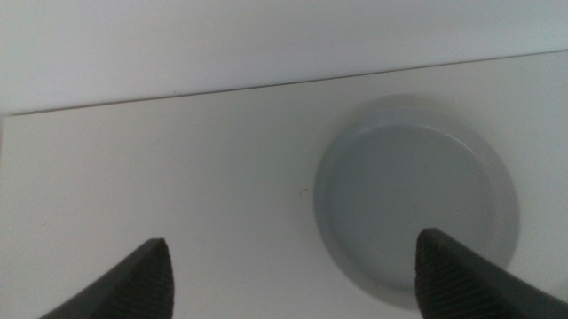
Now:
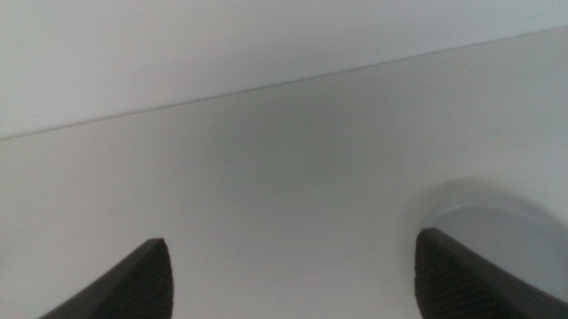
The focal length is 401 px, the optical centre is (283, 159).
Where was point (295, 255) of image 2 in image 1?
out of view
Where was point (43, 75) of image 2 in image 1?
[60, 44]
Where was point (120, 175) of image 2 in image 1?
[166, 190]
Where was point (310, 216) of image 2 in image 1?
hidden
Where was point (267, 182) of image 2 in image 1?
[362, 227]
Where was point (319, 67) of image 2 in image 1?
[450, 48]
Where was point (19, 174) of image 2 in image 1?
[35, 169]
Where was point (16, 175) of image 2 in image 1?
[31, 171]
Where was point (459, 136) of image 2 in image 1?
out of view
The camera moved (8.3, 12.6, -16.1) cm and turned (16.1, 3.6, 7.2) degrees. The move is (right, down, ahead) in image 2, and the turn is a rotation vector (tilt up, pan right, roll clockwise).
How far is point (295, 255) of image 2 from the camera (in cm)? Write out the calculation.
In image 1: out of view, so can't triangulate
Estimated depth ≈ 44.5 cm
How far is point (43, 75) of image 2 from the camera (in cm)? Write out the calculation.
In image 1: (60, 44)
Lens distortion: small
Corrected for the turn = (60, 44) rotated by (-16.1, -3.6, -7.2) degrees = (27, 188)
Parallax in y = 188 - 75 = 113 px
Pixels from centre = 188 - 159 = 29 px
Depth = (focal length * move down - pixels from centre * move ahead) / parallax = (401 * 12.6 - 29 * (-16.1)) / 113 = (5052.6 - (-466.9)) / 113 = 5519.5 / 113 = 48.8 cm
